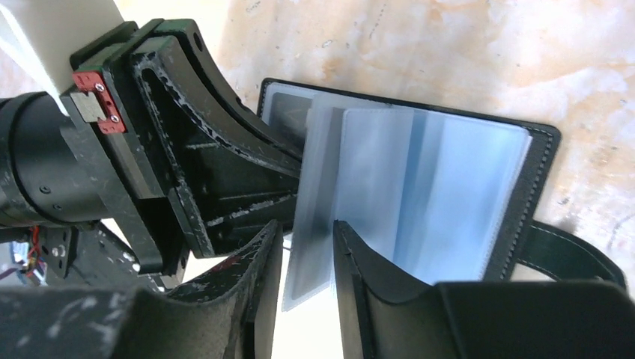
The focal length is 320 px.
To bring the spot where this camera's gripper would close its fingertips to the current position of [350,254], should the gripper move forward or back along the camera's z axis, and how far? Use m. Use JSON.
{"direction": "back", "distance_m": 0.048}

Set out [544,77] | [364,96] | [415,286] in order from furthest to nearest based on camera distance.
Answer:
[364,96]
[544,77]
[415,286]

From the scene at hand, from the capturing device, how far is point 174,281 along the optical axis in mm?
141

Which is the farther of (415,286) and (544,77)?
(544,77)

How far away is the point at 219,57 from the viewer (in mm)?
227

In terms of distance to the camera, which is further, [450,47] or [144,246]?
[450,47]

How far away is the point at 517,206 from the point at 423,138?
0.05 meters

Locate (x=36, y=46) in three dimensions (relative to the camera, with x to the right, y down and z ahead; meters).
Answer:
(-0.077, -0.037, 0.087)

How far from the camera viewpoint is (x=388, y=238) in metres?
0.17

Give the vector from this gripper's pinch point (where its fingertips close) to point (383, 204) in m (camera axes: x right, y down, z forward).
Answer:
(0.036, -0.009, 0.009)

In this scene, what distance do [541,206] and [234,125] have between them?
0.14 m

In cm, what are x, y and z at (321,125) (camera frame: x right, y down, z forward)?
(0.2, -2.2, 12.8)

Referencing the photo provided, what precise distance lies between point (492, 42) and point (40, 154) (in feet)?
0.64

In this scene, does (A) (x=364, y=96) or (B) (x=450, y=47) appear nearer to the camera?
(B) (x=450, y=47)

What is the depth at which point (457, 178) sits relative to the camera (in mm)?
154

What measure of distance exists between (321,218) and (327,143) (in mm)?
33

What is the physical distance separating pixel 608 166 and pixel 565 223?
28 millimetres

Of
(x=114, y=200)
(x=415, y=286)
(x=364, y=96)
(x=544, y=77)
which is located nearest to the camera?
(x=415, y=286)

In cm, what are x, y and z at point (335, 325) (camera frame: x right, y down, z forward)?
(1.1, 9.0, 20.2)

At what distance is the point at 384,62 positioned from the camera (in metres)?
0.17

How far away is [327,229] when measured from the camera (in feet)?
0.48

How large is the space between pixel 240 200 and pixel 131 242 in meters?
0.05

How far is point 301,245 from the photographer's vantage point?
0.14 meters

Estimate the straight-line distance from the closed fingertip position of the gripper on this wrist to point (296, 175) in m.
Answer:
0.02

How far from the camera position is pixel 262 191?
153 mm

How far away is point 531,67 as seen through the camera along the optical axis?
0.463ft

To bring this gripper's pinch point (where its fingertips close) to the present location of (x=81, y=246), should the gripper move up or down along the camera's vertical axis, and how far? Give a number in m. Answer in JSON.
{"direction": "down", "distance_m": 0.049}
